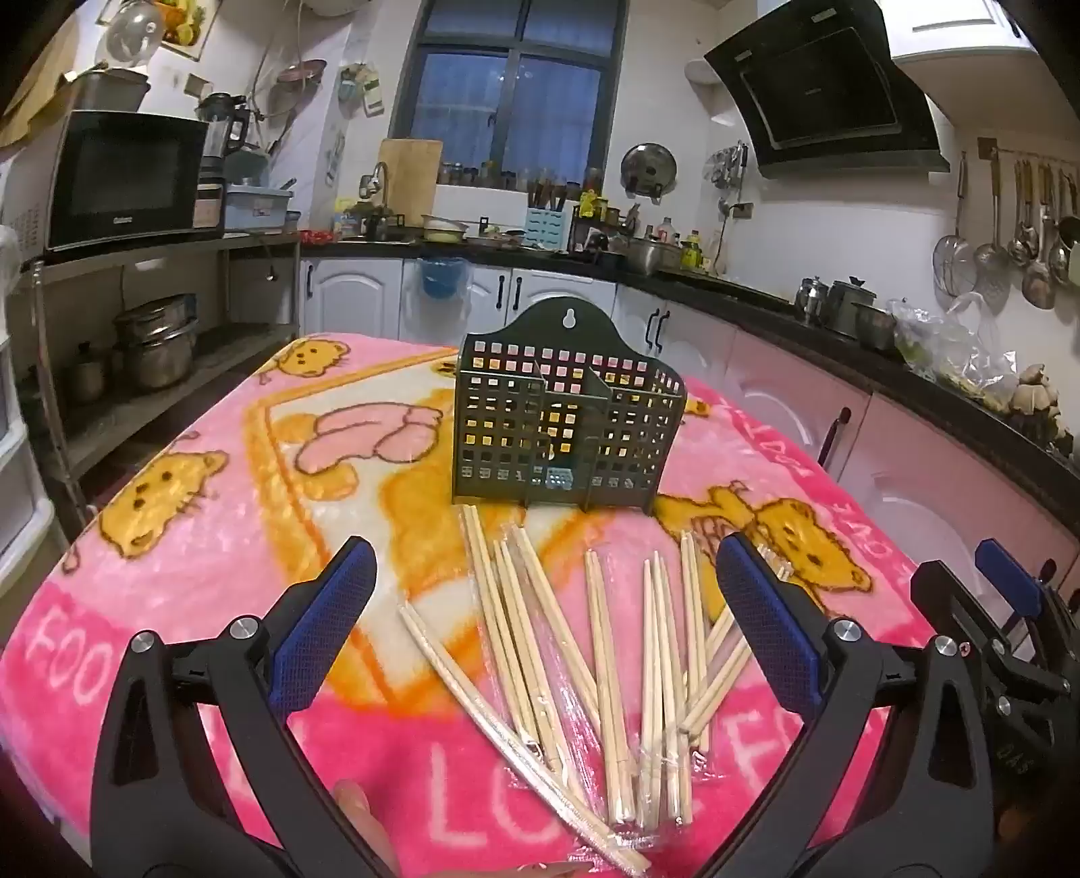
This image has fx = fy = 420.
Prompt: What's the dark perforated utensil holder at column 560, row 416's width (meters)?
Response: 0.176 meters

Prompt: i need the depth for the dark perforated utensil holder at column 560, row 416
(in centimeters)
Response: 33.3 centimeters

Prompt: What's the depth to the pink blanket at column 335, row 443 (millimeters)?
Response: 377 millimeters

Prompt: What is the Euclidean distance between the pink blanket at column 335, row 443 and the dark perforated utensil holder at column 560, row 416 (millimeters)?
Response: 224 millimeters

